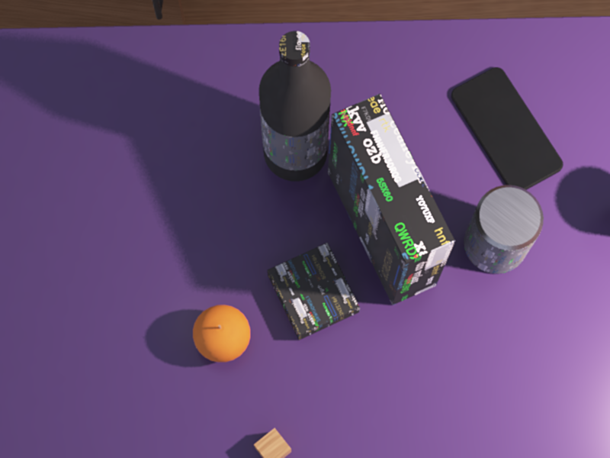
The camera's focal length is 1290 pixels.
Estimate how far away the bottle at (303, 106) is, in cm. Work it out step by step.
Actual size: about 7.2 cm
Edges: (260, 106), (329, 106)
Apparent size = 329 - 260 = 69 px
Depth = focal length * actual size / apparent size = 1290 * 7.2 / 69 = 134.6 cm
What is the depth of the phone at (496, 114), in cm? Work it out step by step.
Actual size: about 15.0 cm
Edges: (473, 77), (540, 182)
Apparent size = sqrt((540 - 473)^2 + (182 - 77)^2) = 125 px
Depth = focal length * actual size / apparent size = 1290 * 15.0 / 125 = 154.8 cm
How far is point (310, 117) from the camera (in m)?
1.342
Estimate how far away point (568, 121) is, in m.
1.546
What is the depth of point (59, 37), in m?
1.575
